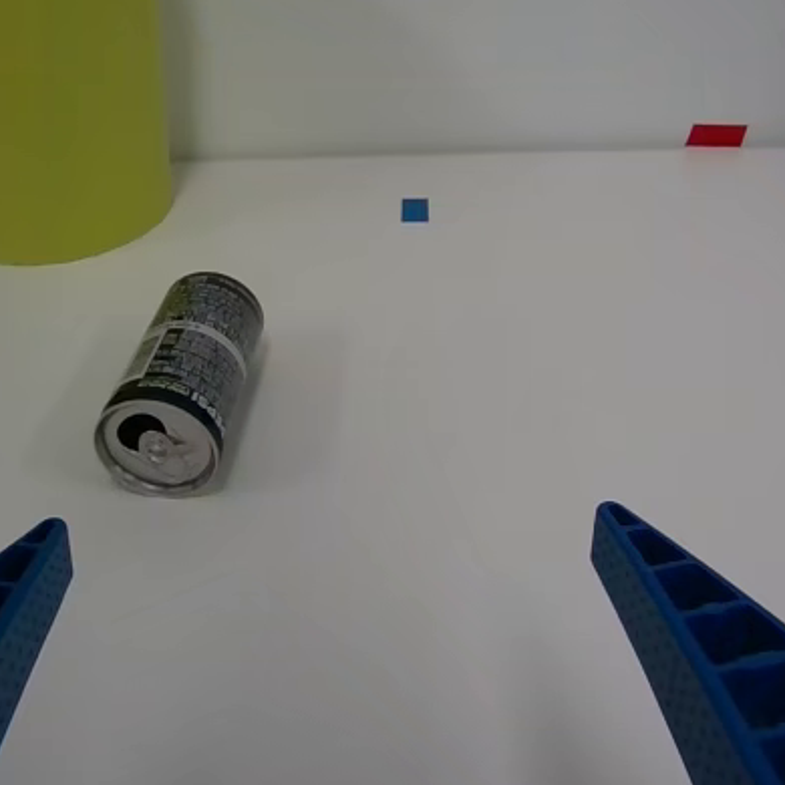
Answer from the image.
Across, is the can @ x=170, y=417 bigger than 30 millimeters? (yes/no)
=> Yes
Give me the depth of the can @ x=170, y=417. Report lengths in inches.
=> 12.5 inches
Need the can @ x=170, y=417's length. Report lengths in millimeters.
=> 110 millimeters
